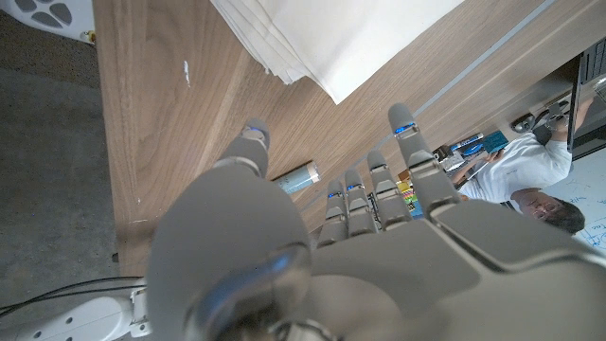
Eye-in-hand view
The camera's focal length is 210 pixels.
In this image, the depth of the spot at (526, 64) is roughly 40 cm.
The distance from the camera to the spot at (115, 18) comes out to 16 cm.
The distance from the camera to the spot at (187, 119) is 26 cm.
Looking through the camera, the spot at (329, 106) is about 32 cm away.
Depth-wise, of the spot at (523, 140) and the spot at (267, 39), the nearer is the spot at (267, 39).
